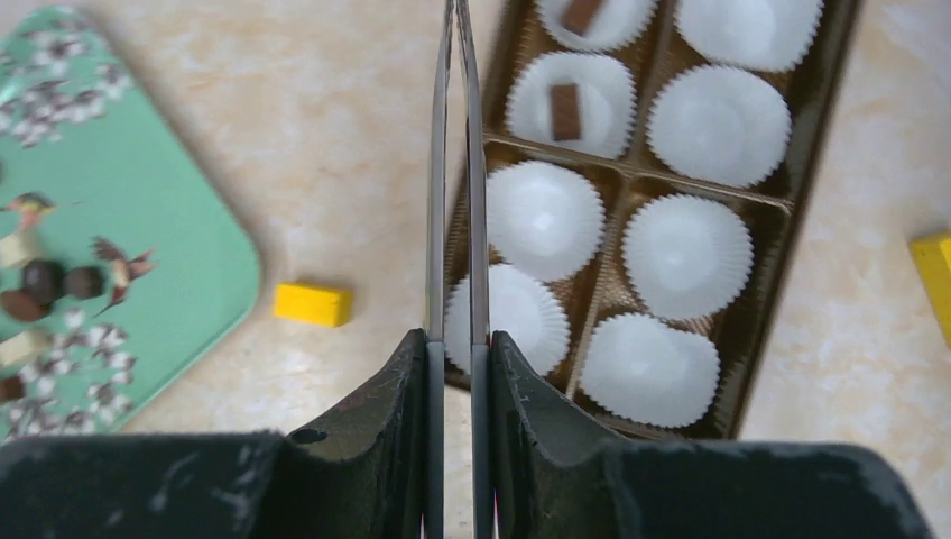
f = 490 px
- Sweeping the brown chocolate cube at (565, 106) away from the yellow block at (305, 303) means moving it which way in the image, left or right?
= right
- To make the yellow block at (305, 303) bump the brown chocolate cube at (565, 106) by a sideways shove, should the shove go leftward or rightward, as the camera sees it?
= rightward
- Sorting the brown chocolate cube at (565, 106) and the yellow block at (305, 303) by pixel row counted from the top, largest first, which ends up first in the list: the yellow block at (305, 303) or the brown chocolate cube at (565, 106)?
= the yellow block
